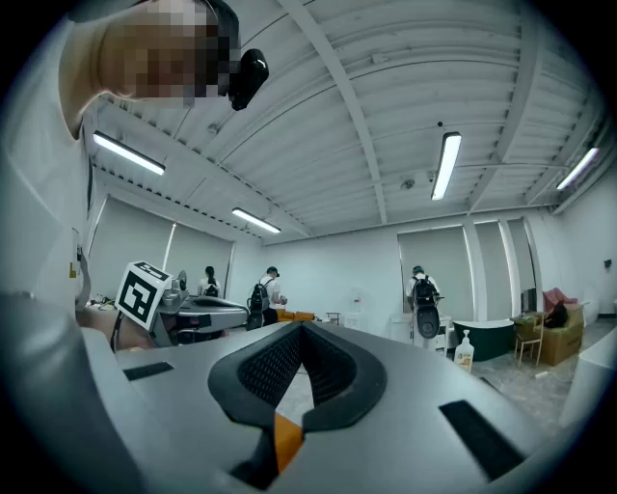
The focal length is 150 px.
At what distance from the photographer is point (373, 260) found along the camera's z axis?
2.988 m

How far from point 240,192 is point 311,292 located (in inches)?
104.60

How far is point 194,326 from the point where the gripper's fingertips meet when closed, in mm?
170

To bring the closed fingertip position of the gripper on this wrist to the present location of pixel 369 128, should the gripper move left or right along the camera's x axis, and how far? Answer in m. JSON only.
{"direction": "right", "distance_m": 0.647}

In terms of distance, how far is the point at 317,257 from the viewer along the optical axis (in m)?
3.646

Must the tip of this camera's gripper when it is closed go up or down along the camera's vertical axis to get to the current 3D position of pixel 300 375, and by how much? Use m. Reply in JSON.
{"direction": "down", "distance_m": 1.705}

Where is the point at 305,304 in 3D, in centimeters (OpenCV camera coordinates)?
(-7.7, 140.0, 345.0)

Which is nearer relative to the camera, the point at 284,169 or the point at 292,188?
the point at 284,169

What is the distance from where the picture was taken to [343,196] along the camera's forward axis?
240.3 centimetres

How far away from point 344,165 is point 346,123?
1.925 ft

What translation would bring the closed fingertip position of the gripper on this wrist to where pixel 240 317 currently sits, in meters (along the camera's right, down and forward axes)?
(-0.097, 0.055, 0.094)

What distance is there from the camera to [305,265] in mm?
3755

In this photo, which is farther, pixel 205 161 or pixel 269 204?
pixel 269 204

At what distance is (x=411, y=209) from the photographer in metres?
2.577

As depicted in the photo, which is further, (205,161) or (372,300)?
(372,300)

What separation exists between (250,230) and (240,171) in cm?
236.9

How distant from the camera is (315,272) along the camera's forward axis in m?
3.553

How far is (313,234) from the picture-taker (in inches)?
144.59

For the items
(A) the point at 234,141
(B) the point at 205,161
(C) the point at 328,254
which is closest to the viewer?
(A) the point at 234,141

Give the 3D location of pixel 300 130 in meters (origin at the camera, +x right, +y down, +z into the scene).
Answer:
(-0.084, -1.233, 1.297)

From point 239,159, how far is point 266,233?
104.71 inches

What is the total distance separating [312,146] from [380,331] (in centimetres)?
331.5

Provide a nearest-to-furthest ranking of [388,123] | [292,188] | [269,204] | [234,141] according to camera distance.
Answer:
[388,123], [234,141], [292,188], [269,204]

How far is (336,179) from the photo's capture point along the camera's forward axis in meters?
2.021

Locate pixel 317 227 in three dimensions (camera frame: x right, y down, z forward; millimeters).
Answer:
(239, -517, 3669)

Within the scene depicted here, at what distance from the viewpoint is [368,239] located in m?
3.158

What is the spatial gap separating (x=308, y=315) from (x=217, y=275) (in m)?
2.643
